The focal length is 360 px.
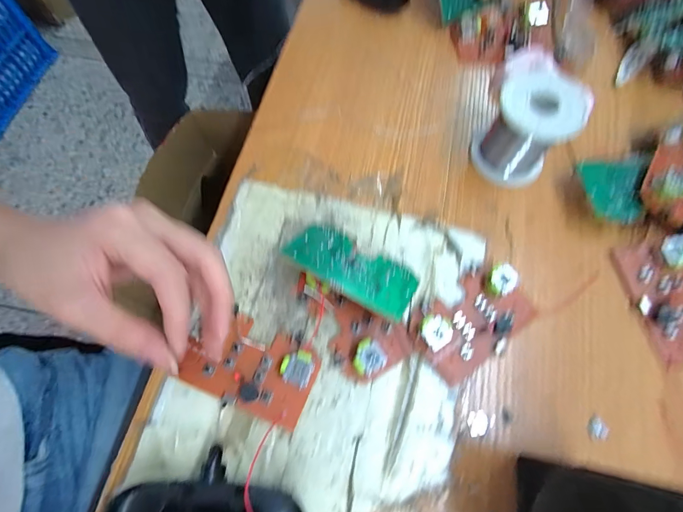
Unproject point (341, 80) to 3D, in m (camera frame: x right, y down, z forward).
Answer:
(0.000, -0.165, 0.334)

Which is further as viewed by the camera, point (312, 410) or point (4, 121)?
point (4, 121)

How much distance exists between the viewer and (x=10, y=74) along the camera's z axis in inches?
47.17

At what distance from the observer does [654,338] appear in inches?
10.16

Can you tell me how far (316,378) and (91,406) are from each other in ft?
0.736

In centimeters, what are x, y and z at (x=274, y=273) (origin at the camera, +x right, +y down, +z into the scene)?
(-5.0, 1.3, 26.9)

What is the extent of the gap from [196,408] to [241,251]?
0.113 metres

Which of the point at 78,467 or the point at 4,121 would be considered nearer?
the point at 78,467

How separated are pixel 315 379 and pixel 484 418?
11.5 centimetres

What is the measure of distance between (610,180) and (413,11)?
259 millimetres

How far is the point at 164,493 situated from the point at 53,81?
162.2 centimetres

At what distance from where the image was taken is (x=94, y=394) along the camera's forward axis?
1.064 feet

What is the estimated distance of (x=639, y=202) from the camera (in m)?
0.273

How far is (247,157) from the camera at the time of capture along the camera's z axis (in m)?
0.306

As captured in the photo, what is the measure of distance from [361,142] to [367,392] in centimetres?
20.5

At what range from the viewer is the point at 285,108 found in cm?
32.1

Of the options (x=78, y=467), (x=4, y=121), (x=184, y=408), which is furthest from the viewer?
(x=4, y=121)

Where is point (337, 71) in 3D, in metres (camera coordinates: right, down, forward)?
(-0.004, -0.176, 0.340)

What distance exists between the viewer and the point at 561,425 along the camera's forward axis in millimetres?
235

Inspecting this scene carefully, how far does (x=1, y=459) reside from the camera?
24.5 centimetres

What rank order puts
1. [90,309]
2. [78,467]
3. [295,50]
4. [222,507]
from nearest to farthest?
[90,309] < [222,507] < [78,467] < [295,50]

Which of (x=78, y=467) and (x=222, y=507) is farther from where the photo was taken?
(x=78, y=467)

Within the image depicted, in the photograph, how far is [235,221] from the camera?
0.936 ft
